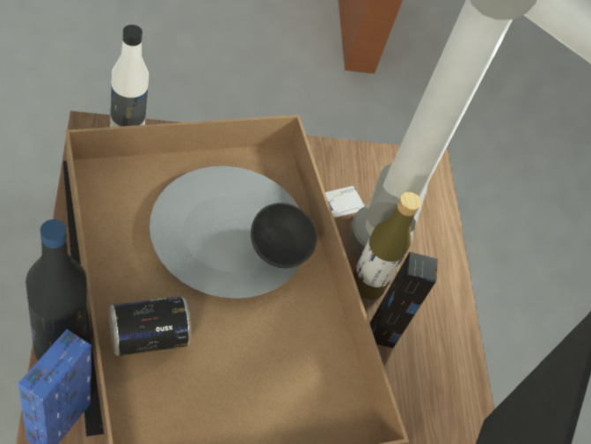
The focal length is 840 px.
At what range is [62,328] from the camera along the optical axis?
1.105m

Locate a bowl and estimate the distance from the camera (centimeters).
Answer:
(283, 235), 138.5 centimeters

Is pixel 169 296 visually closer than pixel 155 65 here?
Yes

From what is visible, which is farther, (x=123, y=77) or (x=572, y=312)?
(x=572, y=312)

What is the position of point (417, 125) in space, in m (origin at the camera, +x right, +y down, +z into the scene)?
(0.172, -0.136, 1.199)

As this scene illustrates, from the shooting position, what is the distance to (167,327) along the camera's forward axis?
3.932 ft

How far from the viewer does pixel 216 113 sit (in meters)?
2.396

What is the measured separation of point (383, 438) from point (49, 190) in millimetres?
1235

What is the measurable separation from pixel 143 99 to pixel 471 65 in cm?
57.2

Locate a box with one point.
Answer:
[404,299]

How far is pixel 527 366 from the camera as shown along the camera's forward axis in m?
2.115

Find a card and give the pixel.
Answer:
(344, 201)

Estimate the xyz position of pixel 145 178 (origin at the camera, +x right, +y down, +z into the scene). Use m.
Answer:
(-0.254, -0.074, 1.425)

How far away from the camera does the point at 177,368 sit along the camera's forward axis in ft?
4.061

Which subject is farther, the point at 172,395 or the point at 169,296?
the point at 169,296

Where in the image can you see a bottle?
[55,291]

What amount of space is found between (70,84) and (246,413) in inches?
56.17

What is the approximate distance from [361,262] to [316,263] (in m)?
0.094

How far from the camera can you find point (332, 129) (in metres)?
2.447

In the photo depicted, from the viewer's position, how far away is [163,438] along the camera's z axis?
46.21 inches

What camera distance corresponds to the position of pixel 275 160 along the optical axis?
1504mm
